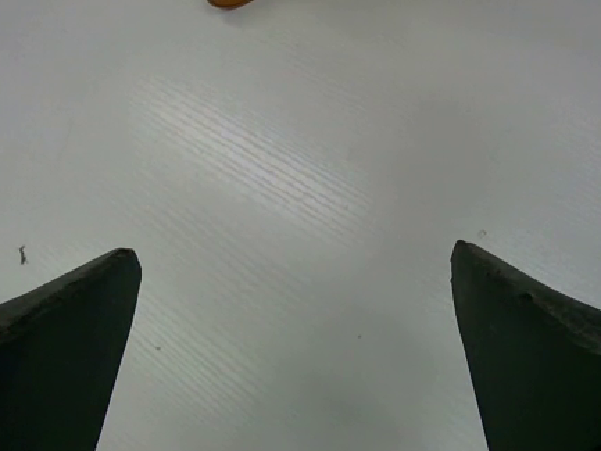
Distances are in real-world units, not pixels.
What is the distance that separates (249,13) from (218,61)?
0.130ft

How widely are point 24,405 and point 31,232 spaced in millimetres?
303

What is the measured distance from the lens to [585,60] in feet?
1.024

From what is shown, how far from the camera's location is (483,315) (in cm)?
12.1

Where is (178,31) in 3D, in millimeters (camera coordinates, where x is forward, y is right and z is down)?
(369, -84, -133)

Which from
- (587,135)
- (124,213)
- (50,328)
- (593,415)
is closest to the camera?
(593,415)

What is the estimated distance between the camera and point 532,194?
30.6 centimetres

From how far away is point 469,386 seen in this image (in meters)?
0.297

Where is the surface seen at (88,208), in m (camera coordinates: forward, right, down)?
(0.360, -0.138, -0.011)

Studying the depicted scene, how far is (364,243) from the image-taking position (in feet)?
1.053

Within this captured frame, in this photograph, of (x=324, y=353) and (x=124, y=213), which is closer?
(x=324, y=353)

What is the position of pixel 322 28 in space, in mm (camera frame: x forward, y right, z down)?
(348, 14, -128)

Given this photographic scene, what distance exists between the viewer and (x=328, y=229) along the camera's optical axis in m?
0.326

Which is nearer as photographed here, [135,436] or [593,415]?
[593,415]

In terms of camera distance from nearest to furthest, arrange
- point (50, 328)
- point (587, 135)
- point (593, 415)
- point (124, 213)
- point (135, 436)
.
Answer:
point (593, 415) < point (50, 328) < point (587, 135) < point (135, 436) < point (124, 213)

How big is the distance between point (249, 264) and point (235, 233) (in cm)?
2.1

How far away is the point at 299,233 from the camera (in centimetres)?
33.0

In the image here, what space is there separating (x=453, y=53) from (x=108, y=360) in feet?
0.911

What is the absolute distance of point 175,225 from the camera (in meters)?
0.346

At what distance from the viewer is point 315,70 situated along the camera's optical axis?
34.4 cm

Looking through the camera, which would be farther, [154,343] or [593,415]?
[154,343]

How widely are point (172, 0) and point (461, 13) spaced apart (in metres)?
0.196

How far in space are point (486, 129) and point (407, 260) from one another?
0.090m
